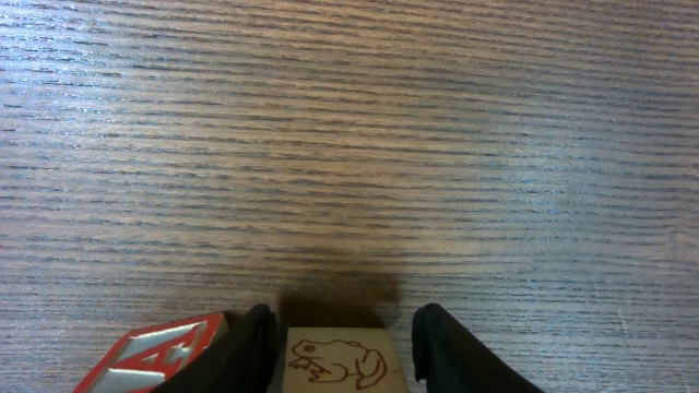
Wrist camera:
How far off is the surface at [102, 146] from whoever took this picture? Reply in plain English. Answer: The camera sees the surface at [102, 146] at a depth of 8.9 centimetres.
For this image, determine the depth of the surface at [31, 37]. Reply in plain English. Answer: The photo places the surface at [31, 37] at a depth of 8.2 centimetres.
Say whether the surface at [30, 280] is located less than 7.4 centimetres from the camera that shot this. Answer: Nope
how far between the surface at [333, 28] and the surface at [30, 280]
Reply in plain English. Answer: Between the surface at [333, 28] and the surface at [30, 280], the distance is 10.5 centimetres.
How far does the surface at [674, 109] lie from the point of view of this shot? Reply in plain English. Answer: The estimated depth of the surface at [674, 109] from the camera is 10.0 centimetres.
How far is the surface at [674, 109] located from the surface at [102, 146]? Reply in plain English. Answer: distance from the surface at [674, 109] to the surface at [102, 146] is roughly 15.6 centimetres
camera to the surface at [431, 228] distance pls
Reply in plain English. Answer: Measured from the camera, the surface at [431, 228] is 10.2 centimetres away.
